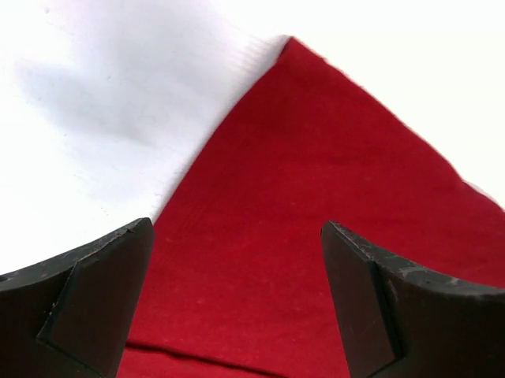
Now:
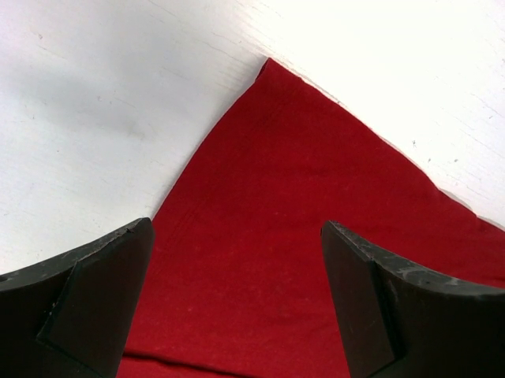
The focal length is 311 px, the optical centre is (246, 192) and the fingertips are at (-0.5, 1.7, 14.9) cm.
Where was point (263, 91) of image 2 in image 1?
[284, 72]
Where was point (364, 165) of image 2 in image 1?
[386, 155]
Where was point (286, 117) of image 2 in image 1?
[306, 101]
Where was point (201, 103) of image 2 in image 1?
[216, 85]
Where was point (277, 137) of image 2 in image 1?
[296, 123]
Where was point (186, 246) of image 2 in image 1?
[198, 236]
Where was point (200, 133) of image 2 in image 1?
[215, 118]
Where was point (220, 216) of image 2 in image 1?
[234, 206]
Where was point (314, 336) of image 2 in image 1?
[326, 331]
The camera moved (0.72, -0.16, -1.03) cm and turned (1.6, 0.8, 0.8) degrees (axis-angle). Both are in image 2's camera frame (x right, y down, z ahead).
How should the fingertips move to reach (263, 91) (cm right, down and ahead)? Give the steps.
Match in image 1: (284, 72)
Lens distortion: small, but the point shifts too little to triangulate reliably
Depth by eye ~ 18.7 cm
Right of the camera = (x - centre x) * depth / focal length = (263 - 246) * 18.7 / 311 = 1.0 cm
Down from the camera = (y - centre y) * depth / focal length = (91 - 192) * 18.7 / 311 = -6.1 cm
Offset = (right, down, depth) - fingertips = (1.0, -6.1, 18.7) - (-0.5, 1.7, 14.9) = (1.5, -7.8, 3.8) cm
Is that point where the fingertips would close? no
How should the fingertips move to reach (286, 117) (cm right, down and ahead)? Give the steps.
Match in image 1: (306, 101)
Lens distortion: small
Corrected for the turn = (306, 101) rotated by (-1.6, -0.8, -0.8) degrees = (300, 110)
Shift in x = 300 - 286 = 14 px
Pixels from centre = 300 - 246 = 54 px
Depth = (focal length * move right - pixels from centre * move ahead) / shift = (311 * 0.72 - 54 * (-1.03)) / 14 = (223.92 - (-55.62)) / 14 = 279.54 / 14 = 20.0 cm
Right of the camera = (x - centre x) * depth / focal length = (286 - 246) * 20.0 / 311 = 2.6 cm
Down from the camera = (y - centre y) * depth / focal length = (117 - 192) * 20.0 / 311 = -4.8 cm
Offset = (right, down, depth) - fingertips = (2.6, -4.8, 20.0) - (-0.5, 1.7, 14.9) = (3.1, -6.5, 5.1) cm
Is that point where the fingertips would close? no
